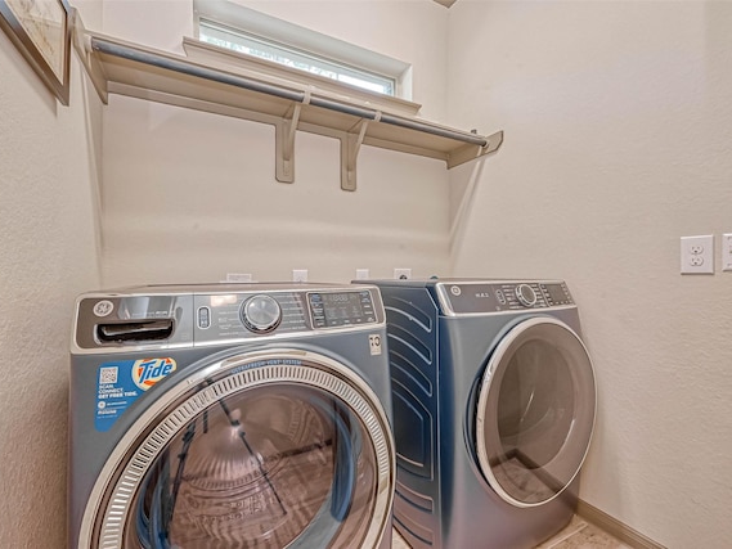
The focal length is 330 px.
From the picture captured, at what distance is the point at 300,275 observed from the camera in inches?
63.2

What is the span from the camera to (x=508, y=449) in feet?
3.52

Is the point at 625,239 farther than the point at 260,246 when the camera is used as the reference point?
No

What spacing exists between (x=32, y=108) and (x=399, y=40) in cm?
182

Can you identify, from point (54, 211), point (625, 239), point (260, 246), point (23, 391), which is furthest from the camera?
point (260, 246)

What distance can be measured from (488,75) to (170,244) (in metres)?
1.76

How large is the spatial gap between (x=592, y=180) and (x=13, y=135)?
5.56 ft

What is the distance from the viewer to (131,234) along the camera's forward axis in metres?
1.29

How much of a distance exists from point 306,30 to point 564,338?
5.92 ft

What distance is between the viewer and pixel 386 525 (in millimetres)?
850

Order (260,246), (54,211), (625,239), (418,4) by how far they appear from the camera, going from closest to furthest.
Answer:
(54,211) → (625,239) → (260,246) → (418,4)

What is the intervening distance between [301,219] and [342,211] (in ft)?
0.76

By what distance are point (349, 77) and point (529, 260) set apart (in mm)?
1402

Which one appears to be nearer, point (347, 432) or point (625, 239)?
point (347, 432)

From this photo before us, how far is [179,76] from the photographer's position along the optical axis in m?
1.23

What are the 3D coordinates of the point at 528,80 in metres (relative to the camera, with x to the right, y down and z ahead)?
(0.74, -0.89, 1.56)

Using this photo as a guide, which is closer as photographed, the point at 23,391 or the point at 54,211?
the point at 23,391

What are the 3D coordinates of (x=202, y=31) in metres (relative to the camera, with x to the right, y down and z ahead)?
(-0.77, -1.15, 1.53)

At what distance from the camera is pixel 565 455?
1.18 m

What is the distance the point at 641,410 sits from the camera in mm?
1186

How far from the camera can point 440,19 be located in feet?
6.70

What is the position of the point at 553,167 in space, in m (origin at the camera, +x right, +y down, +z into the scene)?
(0.79, -0.45, 1.45)

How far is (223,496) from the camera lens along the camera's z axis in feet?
2.49
